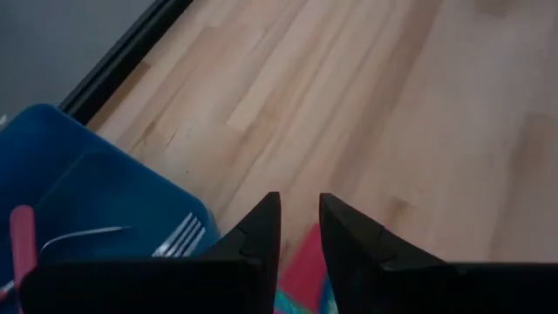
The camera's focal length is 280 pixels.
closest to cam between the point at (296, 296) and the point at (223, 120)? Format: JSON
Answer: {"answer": "point at (296, 296)"}
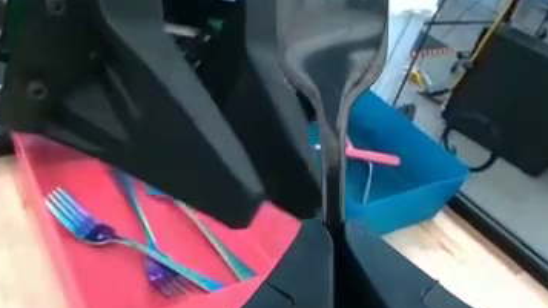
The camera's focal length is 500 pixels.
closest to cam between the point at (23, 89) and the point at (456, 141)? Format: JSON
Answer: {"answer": "point at (23, 89)"}
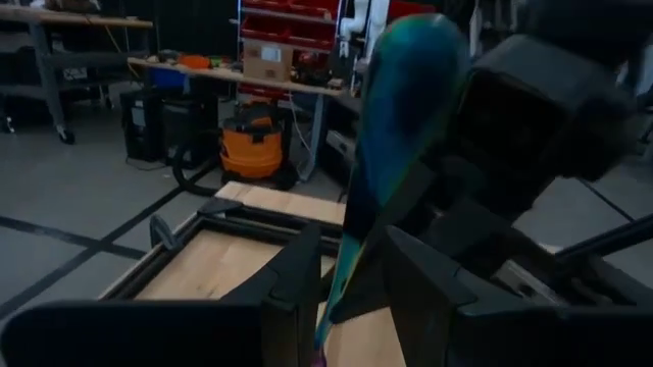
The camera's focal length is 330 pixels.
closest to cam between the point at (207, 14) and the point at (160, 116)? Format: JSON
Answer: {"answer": "point at (160, 116)"}
